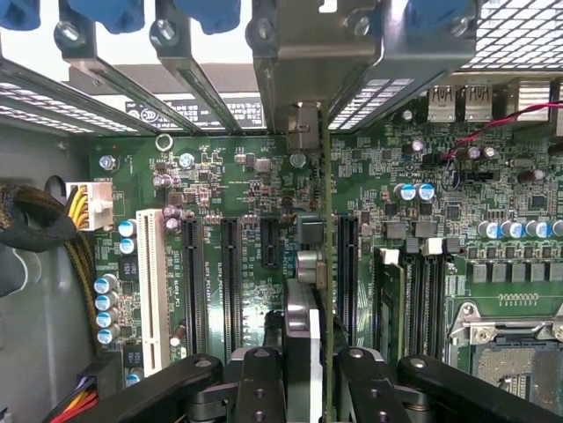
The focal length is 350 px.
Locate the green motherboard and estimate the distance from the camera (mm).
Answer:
[238,189], 182 mm

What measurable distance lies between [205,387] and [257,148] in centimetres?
11.9

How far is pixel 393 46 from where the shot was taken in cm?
7.2

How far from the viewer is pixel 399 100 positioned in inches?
4.44

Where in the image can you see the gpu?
[310,292]

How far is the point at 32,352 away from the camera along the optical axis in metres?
0.15

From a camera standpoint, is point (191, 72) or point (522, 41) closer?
point (191, 72)

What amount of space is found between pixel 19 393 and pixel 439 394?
0.16 meters

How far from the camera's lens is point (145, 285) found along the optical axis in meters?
0.17

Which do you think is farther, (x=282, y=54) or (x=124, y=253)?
(x=124, y=253)

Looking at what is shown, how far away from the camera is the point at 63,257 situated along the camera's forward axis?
171 mm

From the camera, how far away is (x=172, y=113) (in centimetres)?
13.4

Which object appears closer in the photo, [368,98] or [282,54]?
[282,54]

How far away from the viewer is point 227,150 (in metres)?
0.18

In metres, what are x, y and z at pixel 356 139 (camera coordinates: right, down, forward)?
(0.040, -0.039, 0.180)

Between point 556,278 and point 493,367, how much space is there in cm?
5.8

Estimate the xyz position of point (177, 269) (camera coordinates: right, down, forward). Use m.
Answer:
(-0.055, 0.028, 0.184)

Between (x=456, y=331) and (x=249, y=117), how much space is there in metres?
0.16

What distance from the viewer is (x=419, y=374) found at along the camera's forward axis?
3.71 inches
